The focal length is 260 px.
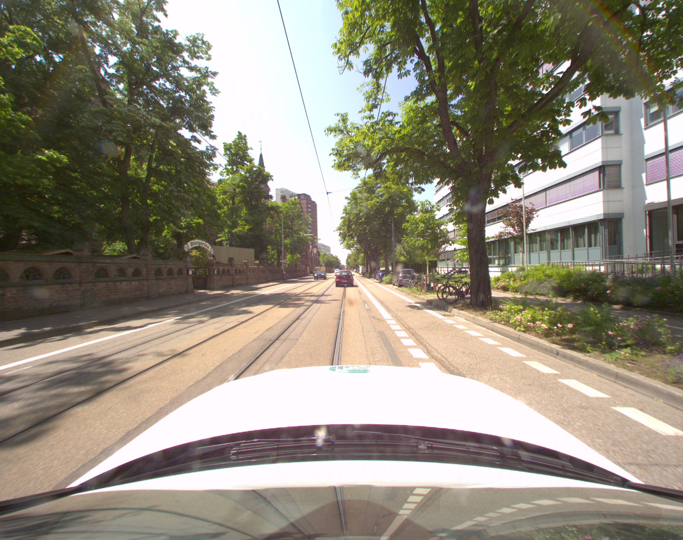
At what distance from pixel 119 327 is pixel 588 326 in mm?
12411

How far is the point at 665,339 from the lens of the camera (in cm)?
466

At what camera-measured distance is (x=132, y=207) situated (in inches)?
642

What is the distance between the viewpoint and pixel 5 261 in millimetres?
8467

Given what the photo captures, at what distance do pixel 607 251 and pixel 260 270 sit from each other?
3217 centimetres

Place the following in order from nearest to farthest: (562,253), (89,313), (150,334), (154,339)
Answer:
(154,339) < (150,334) < (89,313) < (562,253)

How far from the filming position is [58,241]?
1519cm

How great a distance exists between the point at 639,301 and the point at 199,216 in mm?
31249

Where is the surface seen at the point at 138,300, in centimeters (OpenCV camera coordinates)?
(-1118, 172, 1379)

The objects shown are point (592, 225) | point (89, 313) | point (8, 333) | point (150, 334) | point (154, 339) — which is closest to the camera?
point (154, 339)

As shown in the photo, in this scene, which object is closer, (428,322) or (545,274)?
(428,322)

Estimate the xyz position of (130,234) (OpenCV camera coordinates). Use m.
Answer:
(-13.68, -2.11, 16.15)

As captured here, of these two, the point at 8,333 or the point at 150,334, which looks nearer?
the point at 150,334

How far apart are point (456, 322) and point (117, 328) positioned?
1053cm

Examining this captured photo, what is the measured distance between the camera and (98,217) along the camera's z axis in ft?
52.0

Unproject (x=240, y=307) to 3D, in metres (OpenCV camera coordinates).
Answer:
(-4.81, 1.75, 11.63)

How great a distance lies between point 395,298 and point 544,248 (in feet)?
48.2

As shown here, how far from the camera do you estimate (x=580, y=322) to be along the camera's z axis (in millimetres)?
4994

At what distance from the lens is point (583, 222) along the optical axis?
1613cm

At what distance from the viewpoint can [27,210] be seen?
13.0 m

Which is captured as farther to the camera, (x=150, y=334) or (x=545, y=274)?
(x=545, y=274)

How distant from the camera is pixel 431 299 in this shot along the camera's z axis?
11.7 m

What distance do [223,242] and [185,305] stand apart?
38037 mm
